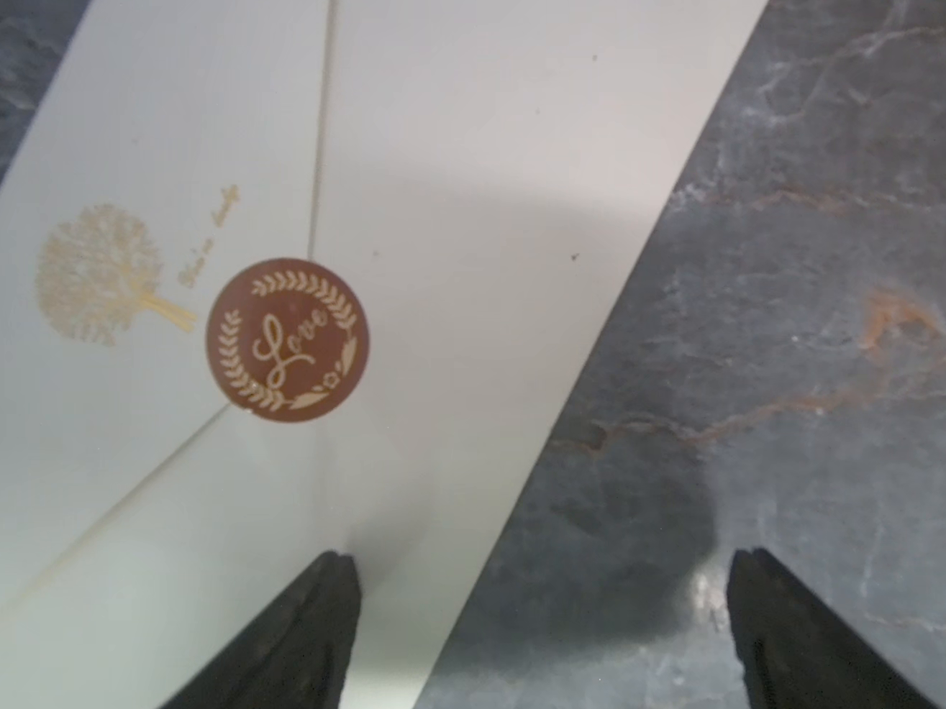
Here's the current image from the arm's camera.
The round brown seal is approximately 3.0 cm in width.
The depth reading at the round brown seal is 9.3 cm.
